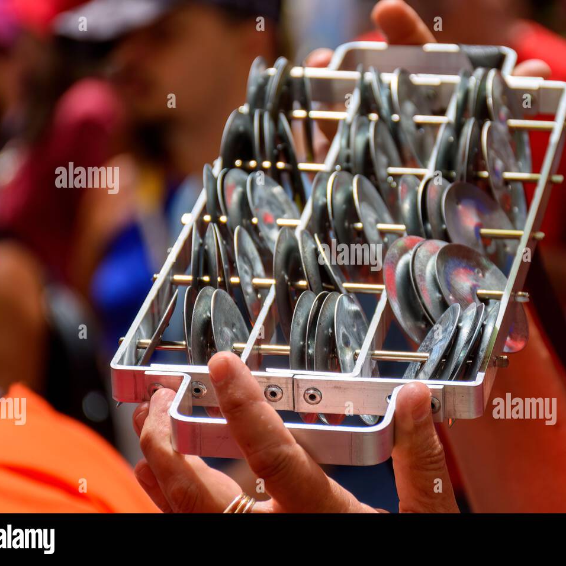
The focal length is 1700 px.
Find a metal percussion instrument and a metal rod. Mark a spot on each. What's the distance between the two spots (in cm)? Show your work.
Metal percussion instrument: at (354, 250), depth ≈ 88.9 cm
Metal rod: at (380, 227), depth ≈ 89.3 cm
Difference in the image plane ≈ 1.8 cm
Depth difference = 89.3 − 88.9 = 0.4 cm
Straight-line distance = √(difference in the image plane² + depth difference²) = √(1.8² + 0.4²) = 1.8 cm
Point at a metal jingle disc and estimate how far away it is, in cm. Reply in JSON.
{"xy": [327, 348], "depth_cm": 82.3}
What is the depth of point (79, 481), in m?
0.905
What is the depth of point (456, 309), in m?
0.824
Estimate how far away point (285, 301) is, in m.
0.854
